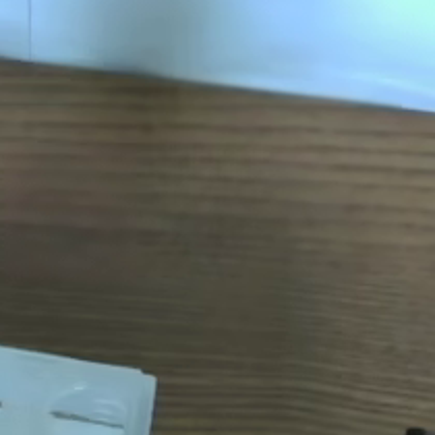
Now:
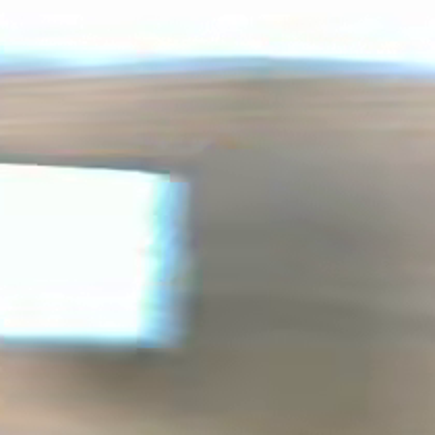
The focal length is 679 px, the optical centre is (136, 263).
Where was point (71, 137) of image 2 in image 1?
out of view
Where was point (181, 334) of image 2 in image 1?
out of view
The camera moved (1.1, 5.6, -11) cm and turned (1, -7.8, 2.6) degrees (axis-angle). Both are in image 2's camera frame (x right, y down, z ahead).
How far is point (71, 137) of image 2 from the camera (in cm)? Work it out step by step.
In image 1: out of view, so can't triangulate
Estimated depth ≈ 40.2 cm
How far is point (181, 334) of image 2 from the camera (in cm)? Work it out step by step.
In image 1: out of view, so can't triangulate
Estimated depth ≈ 35.4 cm
